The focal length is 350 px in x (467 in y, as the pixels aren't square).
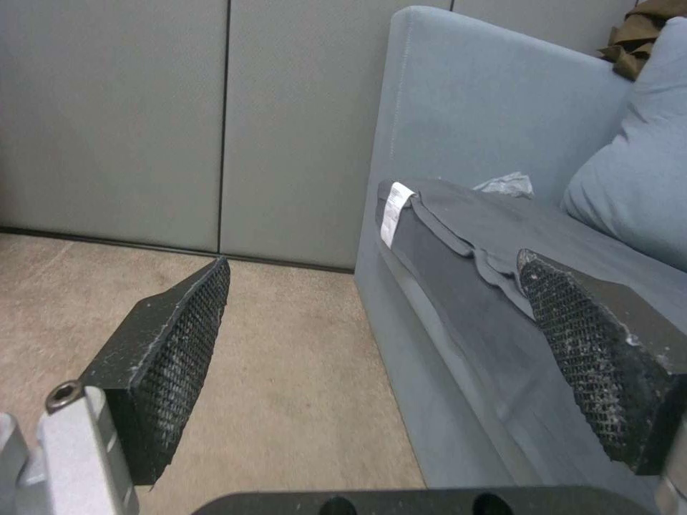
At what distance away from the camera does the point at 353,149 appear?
0.95 meters

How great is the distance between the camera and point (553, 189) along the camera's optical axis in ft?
2.93

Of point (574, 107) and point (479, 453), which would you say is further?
point (574, 107)

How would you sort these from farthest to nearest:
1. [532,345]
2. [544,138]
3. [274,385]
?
1. [544,138]
2. [274,385]
3. [532,345]

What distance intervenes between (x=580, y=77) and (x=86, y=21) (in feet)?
3.79

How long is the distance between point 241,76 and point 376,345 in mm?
592

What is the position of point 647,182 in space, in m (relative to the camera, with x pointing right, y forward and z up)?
(0.519, 0.589, 0.096)

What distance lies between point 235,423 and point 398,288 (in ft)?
1.14

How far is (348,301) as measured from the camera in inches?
36.89

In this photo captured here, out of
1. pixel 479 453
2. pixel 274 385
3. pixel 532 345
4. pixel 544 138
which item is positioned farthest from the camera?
pixel 544 138

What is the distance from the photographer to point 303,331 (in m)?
0.79

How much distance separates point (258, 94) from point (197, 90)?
146 millimetres

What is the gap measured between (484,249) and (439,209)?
0.15m

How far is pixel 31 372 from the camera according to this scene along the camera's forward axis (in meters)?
0.55

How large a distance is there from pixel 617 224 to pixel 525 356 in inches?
18.37

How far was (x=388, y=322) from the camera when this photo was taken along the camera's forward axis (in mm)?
726

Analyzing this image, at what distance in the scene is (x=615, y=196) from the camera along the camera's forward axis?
2.061 feet

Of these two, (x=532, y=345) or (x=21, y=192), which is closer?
(x=532, y=345)

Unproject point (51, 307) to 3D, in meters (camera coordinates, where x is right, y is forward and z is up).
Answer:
(-0.577, 0.681, -0.074)

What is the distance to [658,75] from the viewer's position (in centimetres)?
69.3

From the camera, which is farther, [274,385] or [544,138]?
[544,138]

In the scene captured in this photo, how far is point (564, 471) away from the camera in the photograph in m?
0.26

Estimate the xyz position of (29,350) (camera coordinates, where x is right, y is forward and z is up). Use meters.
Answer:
(-0.534, 0.589, -0.119)
